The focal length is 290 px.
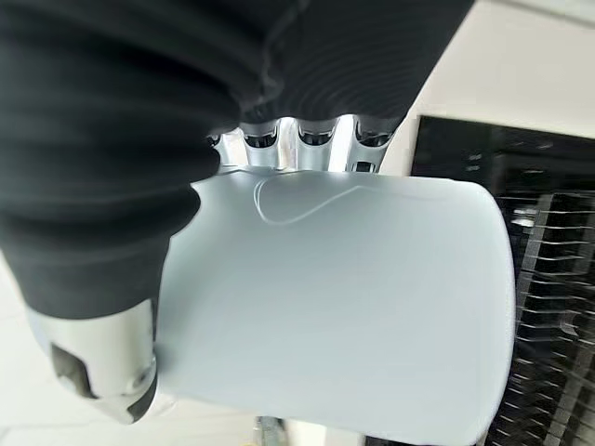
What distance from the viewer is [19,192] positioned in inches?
1.72

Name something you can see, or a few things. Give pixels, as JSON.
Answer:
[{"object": "mug", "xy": [343, 307]}]

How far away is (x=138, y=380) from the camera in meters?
0.079

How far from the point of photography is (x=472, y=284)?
8.6 centimetres

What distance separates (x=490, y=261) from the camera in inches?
3.41

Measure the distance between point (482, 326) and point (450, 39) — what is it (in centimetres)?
7.4

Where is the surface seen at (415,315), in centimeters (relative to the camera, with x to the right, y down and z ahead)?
(3.9, 2.2, 8.5)

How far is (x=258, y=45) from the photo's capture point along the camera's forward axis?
0.052m

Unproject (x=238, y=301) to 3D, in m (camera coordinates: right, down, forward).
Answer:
(-0.014, 0.019, 0.089)

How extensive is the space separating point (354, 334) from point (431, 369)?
0.080 feet

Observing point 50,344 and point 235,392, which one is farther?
point 235,392

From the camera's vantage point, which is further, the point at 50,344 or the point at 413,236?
the point at 413,236

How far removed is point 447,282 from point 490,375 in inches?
1.14

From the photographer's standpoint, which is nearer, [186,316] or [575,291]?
[186,316]

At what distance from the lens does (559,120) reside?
0.259m

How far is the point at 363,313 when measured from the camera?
3.40 inches

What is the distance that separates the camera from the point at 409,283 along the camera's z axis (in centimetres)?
8.7

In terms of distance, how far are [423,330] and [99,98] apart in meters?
0.093
